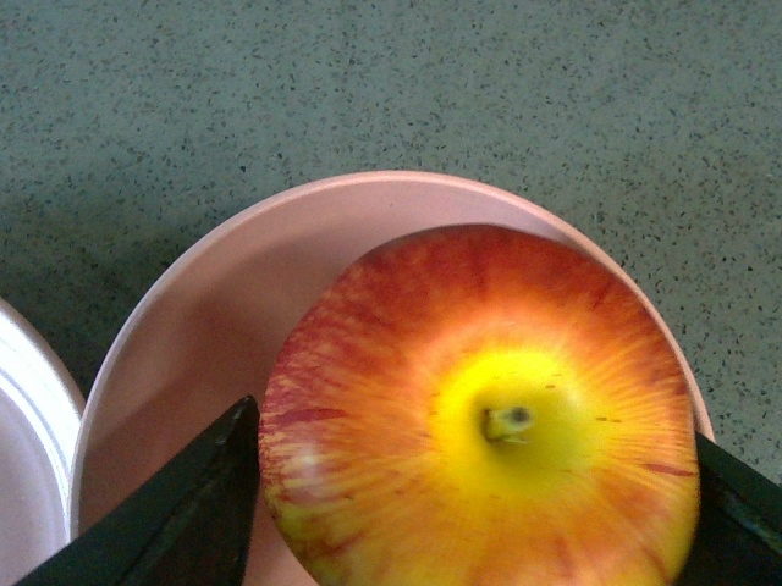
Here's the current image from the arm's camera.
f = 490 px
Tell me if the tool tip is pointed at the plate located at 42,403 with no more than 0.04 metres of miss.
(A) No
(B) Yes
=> (A)
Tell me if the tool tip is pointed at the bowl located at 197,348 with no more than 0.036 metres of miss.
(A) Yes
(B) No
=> (B)
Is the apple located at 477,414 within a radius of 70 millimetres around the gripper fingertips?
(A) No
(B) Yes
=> (B)
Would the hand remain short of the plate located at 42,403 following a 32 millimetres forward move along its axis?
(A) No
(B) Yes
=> (A)
